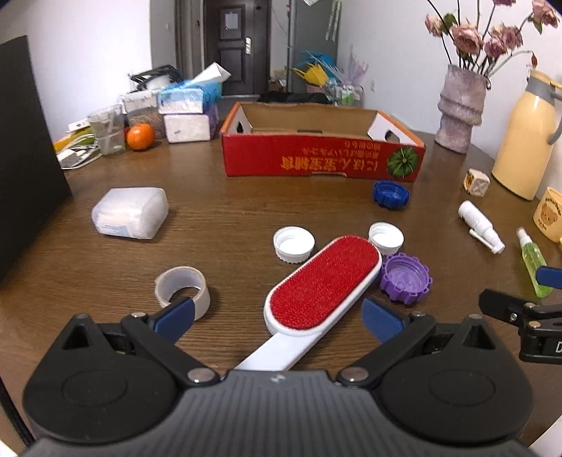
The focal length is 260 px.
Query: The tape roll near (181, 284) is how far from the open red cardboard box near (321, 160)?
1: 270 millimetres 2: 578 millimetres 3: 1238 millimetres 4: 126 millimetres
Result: 1
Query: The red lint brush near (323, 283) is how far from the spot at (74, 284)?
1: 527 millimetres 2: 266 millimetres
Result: 2
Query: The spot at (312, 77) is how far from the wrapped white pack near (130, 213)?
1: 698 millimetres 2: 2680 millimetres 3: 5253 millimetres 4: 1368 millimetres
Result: 2
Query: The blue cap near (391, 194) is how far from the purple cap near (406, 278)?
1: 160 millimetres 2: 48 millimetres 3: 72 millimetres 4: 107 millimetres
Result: 1
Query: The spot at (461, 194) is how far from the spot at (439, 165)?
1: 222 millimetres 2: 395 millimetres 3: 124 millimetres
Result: 3
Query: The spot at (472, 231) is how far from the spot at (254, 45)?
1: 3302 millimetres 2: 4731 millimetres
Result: 2
